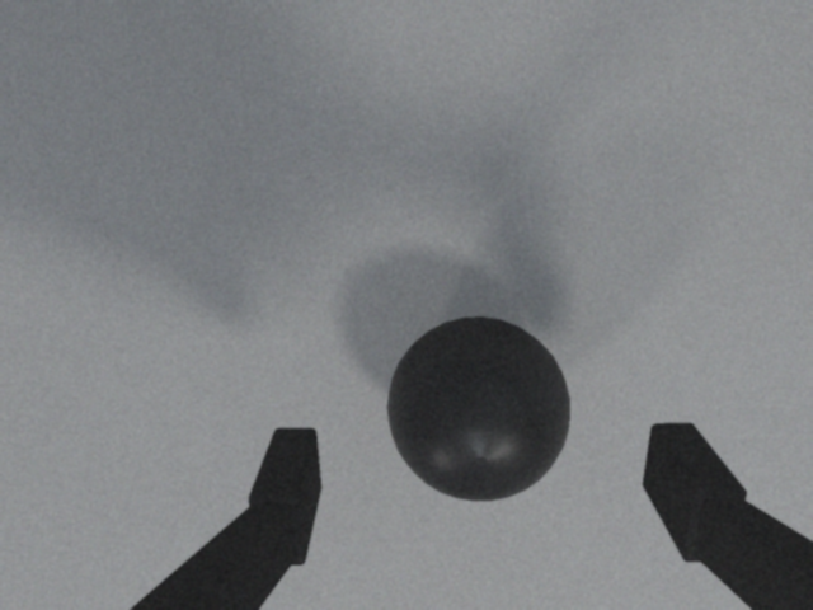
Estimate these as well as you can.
Prompt: How far vertically does the ball sit from the gripper's forward line, in the gripper's own frame?
Response: 1.0 centimeters up

Prompt: How far vertically does the point at (677, 581) sit from the gripper's forward line, in the gripper's own frame?
Response: 6.7 centimeters down

Prompt: How far vertically does the point at (745, 41) sit from the gripper's forward line, in the gripper's own frame?
Response: 7.4 centimeters up

Prompt: How far vertically does the point at (620, 318) sit from the gripper's forward line, in the gripper's own frame?
Response: 1.3 centimeters up

Prompt: To center the gripper on the point at (745, 41), go left or right?
Response: right

Prompt: Ignoring left-right and up-down, how far ahead of the fingers along the gripper's axis is the point at (620, 318)?
Response: 3.7 centimeters

